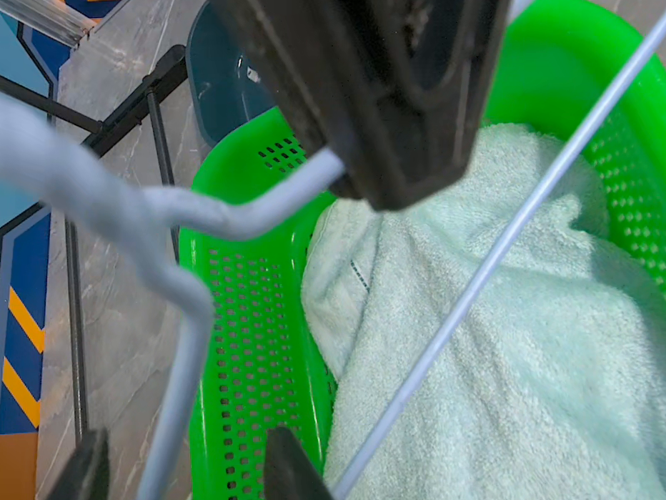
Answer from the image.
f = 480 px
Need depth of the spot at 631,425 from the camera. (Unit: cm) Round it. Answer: 27 centimeters
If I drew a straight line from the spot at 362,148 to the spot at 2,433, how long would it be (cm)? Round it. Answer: 63 centimeters
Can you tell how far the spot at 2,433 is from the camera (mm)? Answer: 511 millimeters
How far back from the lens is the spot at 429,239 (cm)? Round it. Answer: 30 centimeters
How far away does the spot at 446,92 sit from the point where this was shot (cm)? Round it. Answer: 7 centimeters
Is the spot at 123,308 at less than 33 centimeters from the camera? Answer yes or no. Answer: no
